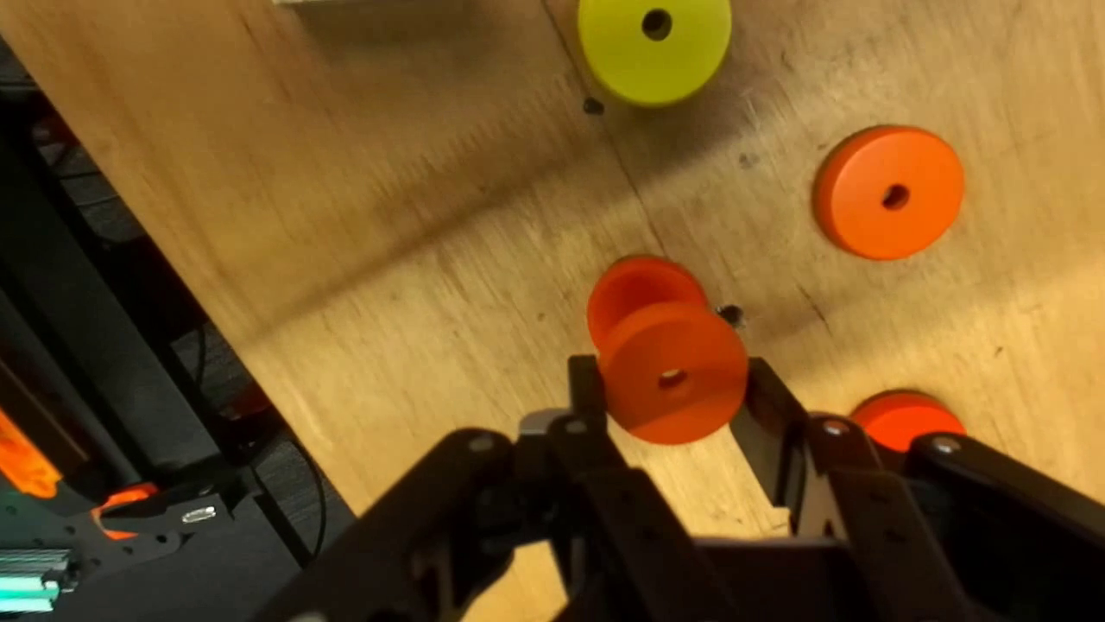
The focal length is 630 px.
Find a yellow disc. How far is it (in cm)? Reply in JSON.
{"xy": [655, 52], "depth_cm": 15.5}
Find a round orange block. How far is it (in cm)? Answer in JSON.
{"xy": [673, 373], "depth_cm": 15.6}
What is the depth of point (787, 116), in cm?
17.7
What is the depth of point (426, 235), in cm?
19.5
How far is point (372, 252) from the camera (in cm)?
19.8
